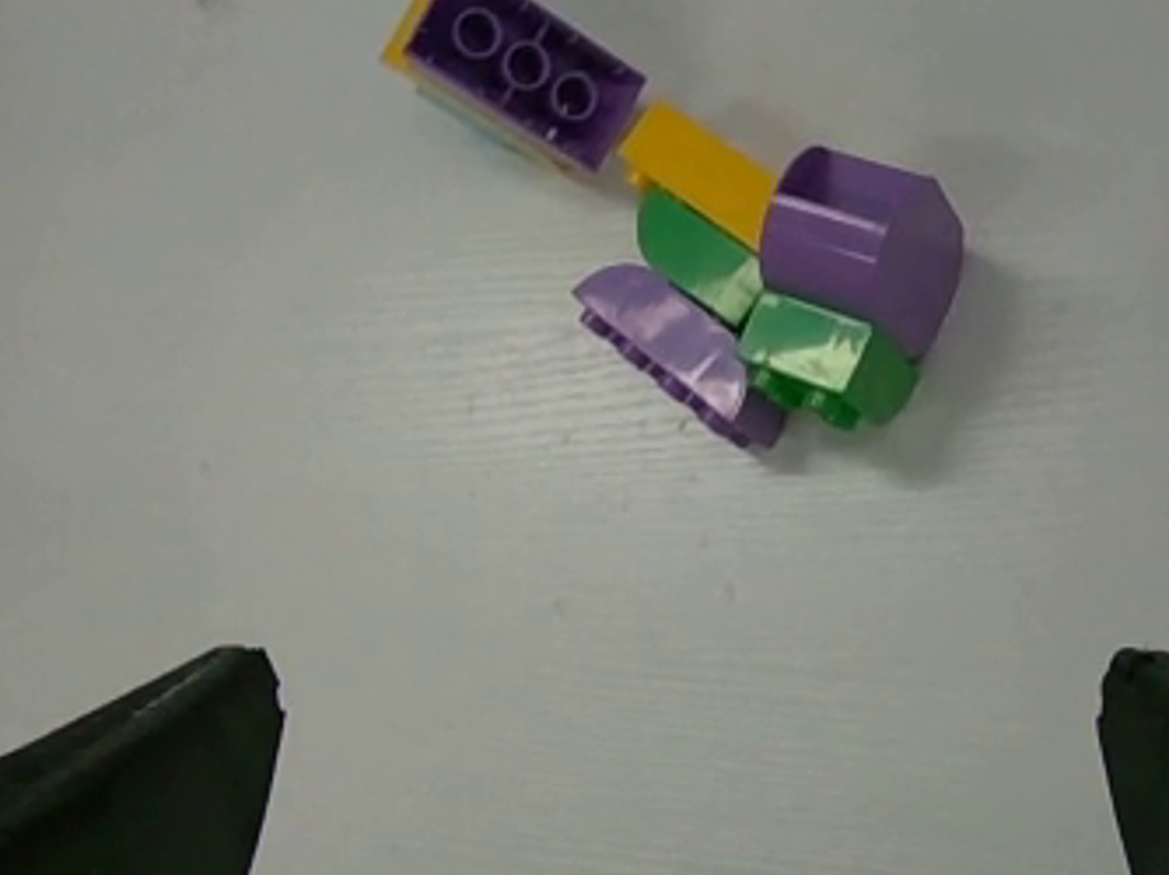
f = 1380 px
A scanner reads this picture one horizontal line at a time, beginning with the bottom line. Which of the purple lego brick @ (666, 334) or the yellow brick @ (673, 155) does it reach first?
The purple lego brick

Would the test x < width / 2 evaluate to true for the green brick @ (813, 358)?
No

